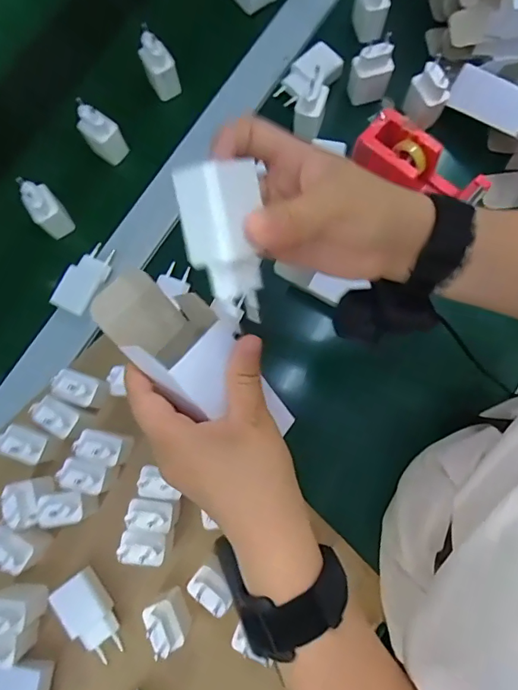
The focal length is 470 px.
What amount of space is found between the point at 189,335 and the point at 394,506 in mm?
223

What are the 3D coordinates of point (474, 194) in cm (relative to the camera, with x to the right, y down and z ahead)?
(20.4, -14.3, 44.1)

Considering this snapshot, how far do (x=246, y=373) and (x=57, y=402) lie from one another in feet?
0.835

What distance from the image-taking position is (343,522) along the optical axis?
0.457 meters

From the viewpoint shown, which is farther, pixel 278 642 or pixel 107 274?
pixel 107 274

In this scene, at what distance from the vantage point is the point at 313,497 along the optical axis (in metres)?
0.464

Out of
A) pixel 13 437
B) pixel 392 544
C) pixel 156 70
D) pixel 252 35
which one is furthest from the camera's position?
pixel 252 35

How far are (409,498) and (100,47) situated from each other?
106.0cm

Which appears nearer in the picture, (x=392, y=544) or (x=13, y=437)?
(x=392, y=544)

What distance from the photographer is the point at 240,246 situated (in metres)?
0.219

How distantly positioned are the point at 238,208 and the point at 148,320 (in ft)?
0.296

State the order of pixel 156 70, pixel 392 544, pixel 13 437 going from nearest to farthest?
pixel 392 544 → pixel 13 437 → pixel 156 70

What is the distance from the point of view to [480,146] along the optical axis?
517mm

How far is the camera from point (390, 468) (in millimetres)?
464

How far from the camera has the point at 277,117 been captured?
0.529m

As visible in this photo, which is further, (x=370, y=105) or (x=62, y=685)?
(x=370, y=105)

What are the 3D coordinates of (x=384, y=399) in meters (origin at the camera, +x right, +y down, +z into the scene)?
(0.128, 0.055, 0.473)

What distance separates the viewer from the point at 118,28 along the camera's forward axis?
94.0 cm

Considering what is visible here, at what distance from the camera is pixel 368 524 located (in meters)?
0.456

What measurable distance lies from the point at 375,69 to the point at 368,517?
0.461m

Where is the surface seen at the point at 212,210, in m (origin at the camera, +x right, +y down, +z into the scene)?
(-0.021, -0.061, 0.211)

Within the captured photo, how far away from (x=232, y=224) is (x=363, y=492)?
1.117 feet

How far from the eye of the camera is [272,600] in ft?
0.776
